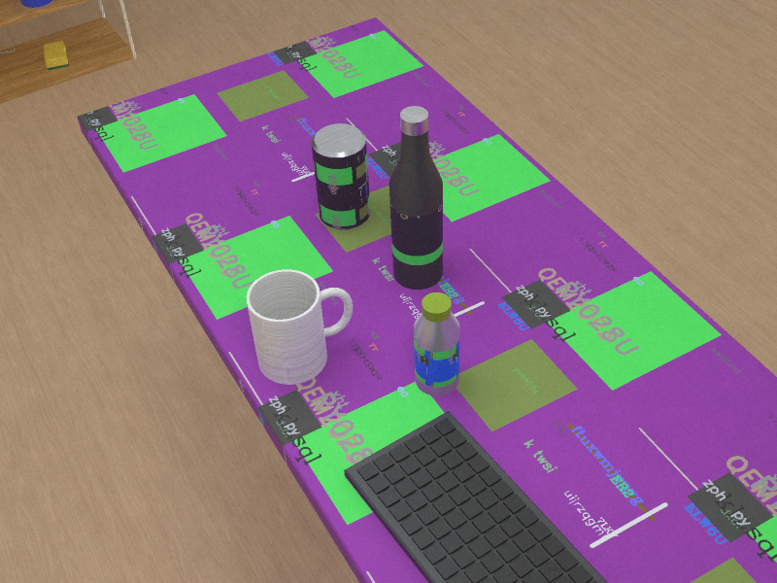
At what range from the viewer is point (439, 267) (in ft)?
4.06

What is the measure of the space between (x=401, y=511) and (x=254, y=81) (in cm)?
79.9

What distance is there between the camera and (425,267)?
4.007ft

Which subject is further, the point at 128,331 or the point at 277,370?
the point at 128,331

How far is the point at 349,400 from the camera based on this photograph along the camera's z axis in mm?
1129

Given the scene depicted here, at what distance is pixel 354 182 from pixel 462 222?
0.500ft

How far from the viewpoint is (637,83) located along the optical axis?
2.79m

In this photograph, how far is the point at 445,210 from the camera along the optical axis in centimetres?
134.5

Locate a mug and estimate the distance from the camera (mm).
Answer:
[295, 337], 1098 mm

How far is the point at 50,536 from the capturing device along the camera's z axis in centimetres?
186.6

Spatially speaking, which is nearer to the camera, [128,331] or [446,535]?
[446,535]

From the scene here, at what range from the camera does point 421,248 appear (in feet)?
3.93

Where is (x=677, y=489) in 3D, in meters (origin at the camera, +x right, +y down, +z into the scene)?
(0.285, 0.195, 1.035)

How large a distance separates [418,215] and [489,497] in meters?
0.33

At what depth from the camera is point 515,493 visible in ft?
3.35

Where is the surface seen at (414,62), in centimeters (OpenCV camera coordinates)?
(3.9, -34.7, 158.9)

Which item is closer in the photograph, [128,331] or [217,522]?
[217,522]

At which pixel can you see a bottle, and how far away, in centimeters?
(416, 206), 115.3 centimeters

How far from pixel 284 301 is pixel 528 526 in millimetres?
367
